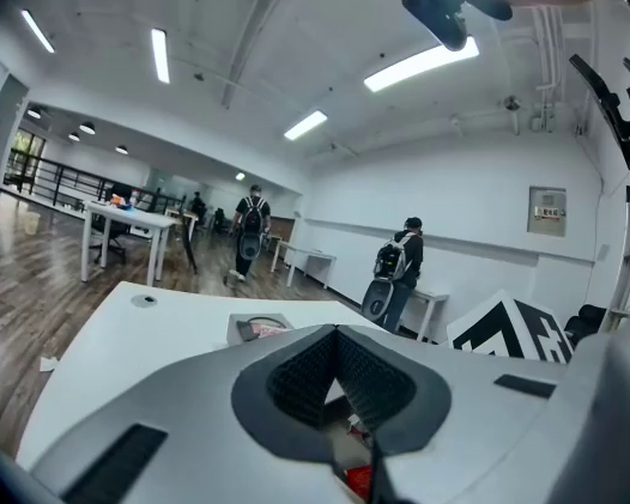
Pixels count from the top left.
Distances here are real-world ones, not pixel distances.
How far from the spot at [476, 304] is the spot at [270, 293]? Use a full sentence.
A straight line from the spot at [270, 293] to the spot at [476, 304] would be 9.2 ft long.
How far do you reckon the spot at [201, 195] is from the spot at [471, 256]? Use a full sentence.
The real-world distance between the spot at [201, 195] and the spot at [471, 256] is approximately 21.0 ft.
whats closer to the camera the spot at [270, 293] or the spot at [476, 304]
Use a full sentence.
Comparing the spot at [270, 293] with the spot at [476, 304], the nearer to the camera is the spot at [476, 304].
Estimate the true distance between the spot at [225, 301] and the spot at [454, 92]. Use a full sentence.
distance from the spot at [225, 301] to the spot at [454, 92] is roughly 10.0 ft
